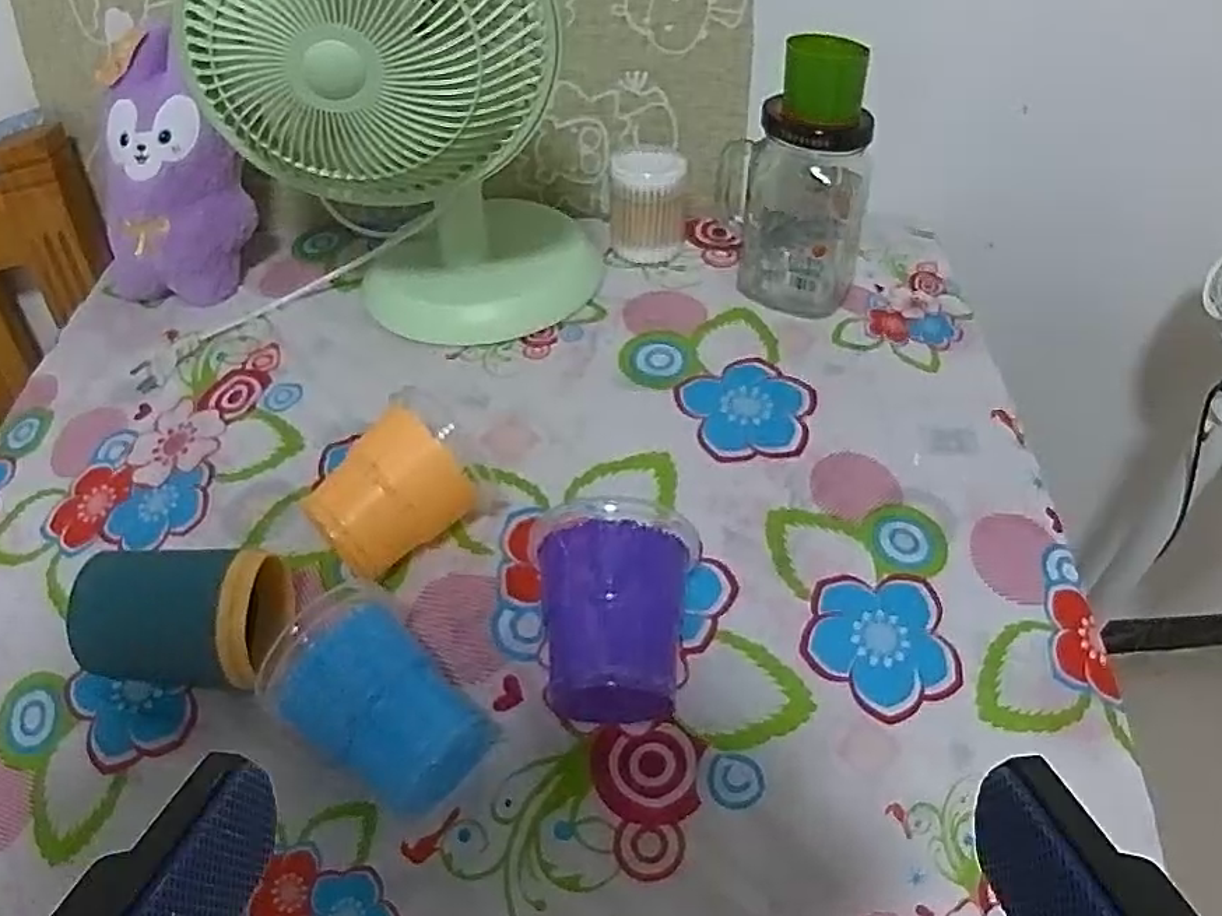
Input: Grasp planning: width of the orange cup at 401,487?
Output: 7.3 cm
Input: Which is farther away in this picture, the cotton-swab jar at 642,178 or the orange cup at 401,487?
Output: The cotton-swab jar
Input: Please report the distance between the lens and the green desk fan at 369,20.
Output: 35.5 cm
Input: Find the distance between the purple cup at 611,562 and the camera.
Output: 35.7 cm
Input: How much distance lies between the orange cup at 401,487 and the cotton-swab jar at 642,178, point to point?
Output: 30.6 cm
